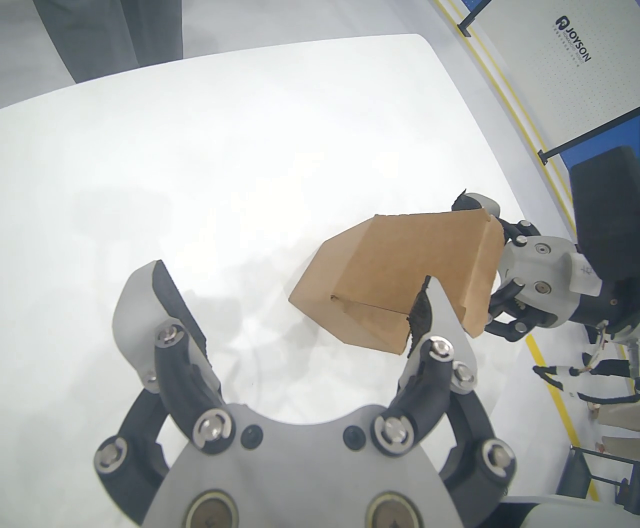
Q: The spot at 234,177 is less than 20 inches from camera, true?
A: Yes.
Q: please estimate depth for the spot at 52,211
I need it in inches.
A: 6.5 inches.
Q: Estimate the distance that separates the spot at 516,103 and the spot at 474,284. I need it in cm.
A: 315.2 centimetres.
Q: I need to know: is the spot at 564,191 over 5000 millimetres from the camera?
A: No.
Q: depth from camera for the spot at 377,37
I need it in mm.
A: 379 millimetres.
